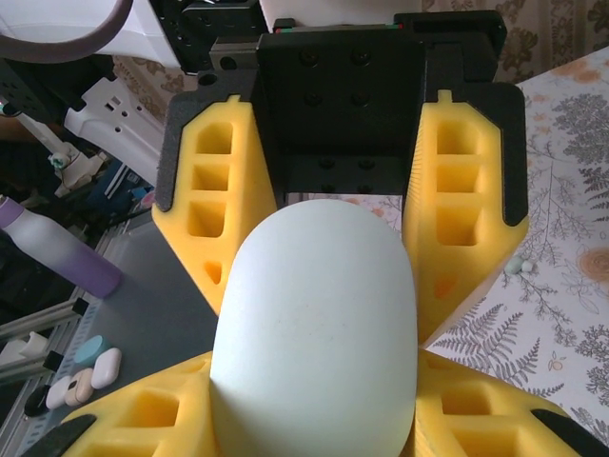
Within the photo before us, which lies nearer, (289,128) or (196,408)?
(196,408)

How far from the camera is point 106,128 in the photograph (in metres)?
0.37

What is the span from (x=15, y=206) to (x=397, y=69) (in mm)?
716

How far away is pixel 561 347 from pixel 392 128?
1.045 feet

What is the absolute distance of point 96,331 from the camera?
0.68m

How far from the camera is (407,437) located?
0.203 feet

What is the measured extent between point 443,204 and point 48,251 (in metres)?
0.73

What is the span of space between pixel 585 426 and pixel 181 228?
357 mm

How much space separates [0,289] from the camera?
2.58 m

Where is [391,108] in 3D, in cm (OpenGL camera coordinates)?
(2.9, 4.1, -12.8)

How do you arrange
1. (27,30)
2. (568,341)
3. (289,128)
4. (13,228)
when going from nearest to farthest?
(289,128) → (27,30) → (568,341) → (13,228)

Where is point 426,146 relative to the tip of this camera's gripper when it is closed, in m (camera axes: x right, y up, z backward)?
(0.030, 0.057, -0.002)

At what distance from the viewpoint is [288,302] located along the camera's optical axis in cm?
7.0

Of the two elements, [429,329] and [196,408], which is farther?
[429,329]

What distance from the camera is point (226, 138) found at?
0.355 ft

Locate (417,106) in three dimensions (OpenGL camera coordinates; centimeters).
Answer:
(3.7, 4.1, -12.3)

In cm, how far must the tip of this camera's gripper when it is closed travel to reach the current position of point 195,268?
4.0

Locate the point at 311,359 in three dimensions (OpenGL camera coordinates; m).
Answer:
(0.001, -0.023, -0.064)

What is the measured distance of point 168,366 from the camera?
536 mm

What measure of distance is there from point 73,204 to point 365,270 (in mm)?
1308

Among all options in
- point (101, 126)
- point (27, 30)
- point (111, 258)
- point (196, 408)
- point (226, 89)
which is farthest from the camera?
point (111, 258)

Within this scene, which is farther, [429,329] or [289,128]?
[289,128]

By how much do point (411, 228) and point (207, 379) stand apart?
64 millimetres

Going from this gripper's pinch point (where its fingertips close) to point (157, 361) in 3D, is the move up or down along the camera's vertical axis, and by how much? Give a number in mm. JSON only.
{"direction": "down", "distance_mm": 163}

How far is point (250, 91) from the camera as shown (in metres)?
0.11

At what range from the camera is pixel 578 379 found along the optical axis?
31.4 centimetres

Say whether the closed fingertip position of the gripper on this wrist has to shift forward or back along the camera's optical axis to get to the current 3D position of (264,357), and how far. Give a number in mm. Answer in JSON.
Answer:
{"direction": "back", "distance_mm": 27}
